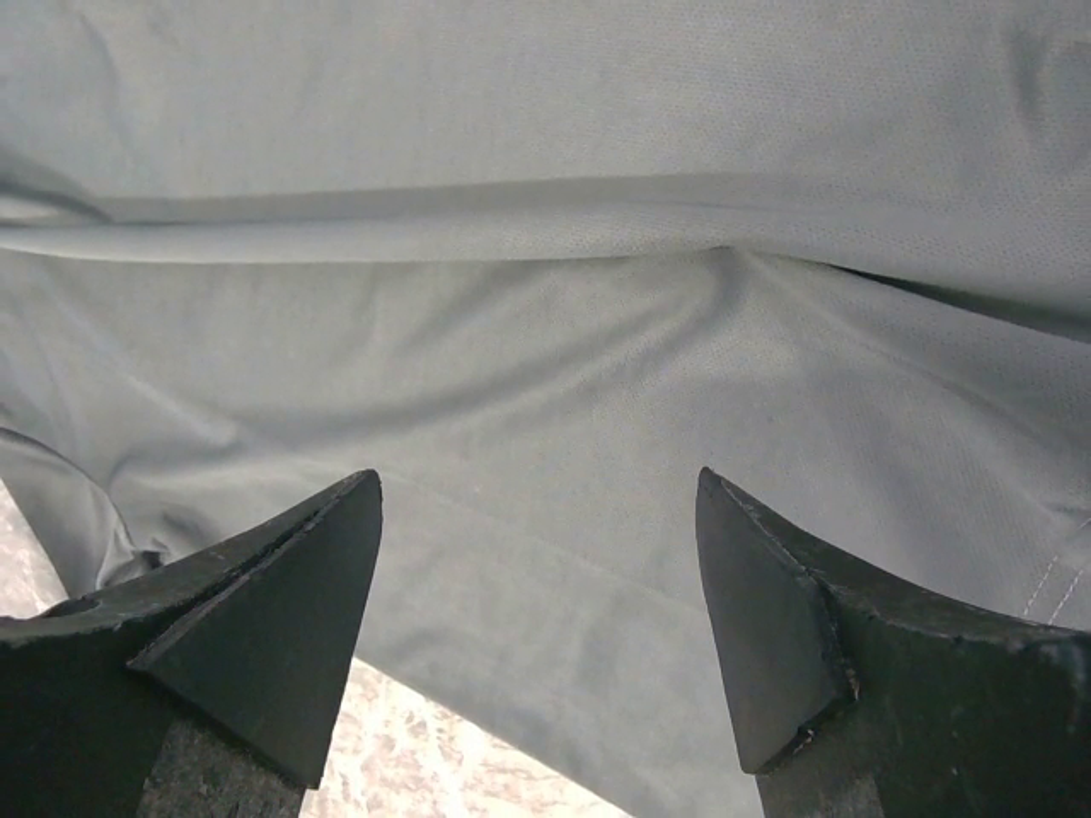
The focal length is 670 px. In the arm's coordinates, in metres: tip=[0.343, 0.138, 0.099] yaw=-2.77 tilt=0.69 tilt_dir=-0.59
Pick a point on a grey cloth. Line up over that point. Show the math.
Grey cloth: at (517, 256)
Going straight down, the gripper lands at: (657, 385)
Error right in the picture ≈ -0.051 m
Error up in the picture ≈ 0.040 m
Picture right, in the arm's axes = (cos(yaw), sin(yaw)) = (cos(-2.77), sin(-2.77)) = (-0.932, -0.363)
Picture up, in the arm's axes = (-sin(yaw), cos(yaw)) = (0.363, -0.932)
Move = error right · picture right + error up · picture up = -0.051 · (-0.932, -0.363) + 0.040 · (0.363, -0.932) = (0.062, -0.019) m
Goal = tip + move = (0.343, 0.138) + (0.062, -0.019) = (0.405, 0.119) m
Length of the move = √(0.062² + (-0.019)²) = 0.065 m
Lined up before moving (within 0.02 m)? 0.065 ≥ 0.02, so no
